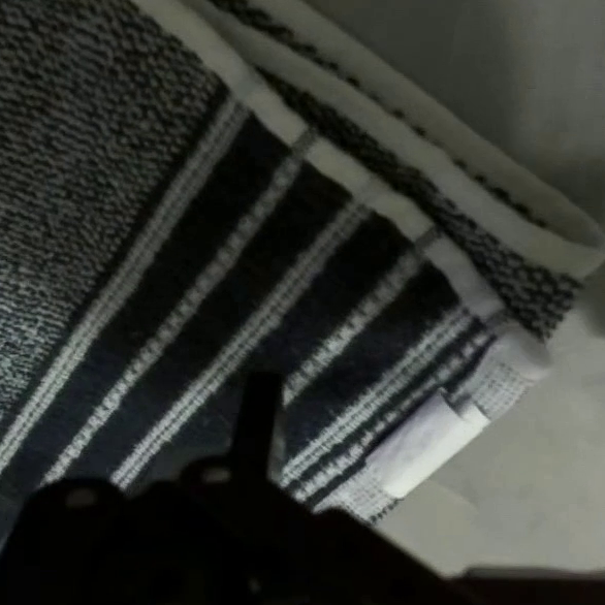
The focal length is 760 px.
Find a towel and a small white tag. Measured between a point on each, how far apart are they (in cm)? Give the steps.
Towel: pixel (99, 196), depth ≈ 21.0 cm
Small white tag: pixel (439, 431), depth ≈ 20.3 cm
Gap across the image ≈ 11.3 cm
Depth gap = 21.0 - 20.3 = 0.7 cm
Distance = √(gap across the image² + depth gap²) = √(11.3² + 0.7²) = 11.3 cm
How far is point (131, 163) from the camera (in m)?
0.201
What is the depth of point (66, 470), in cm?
27.1
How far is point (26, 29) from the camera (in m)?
0.192
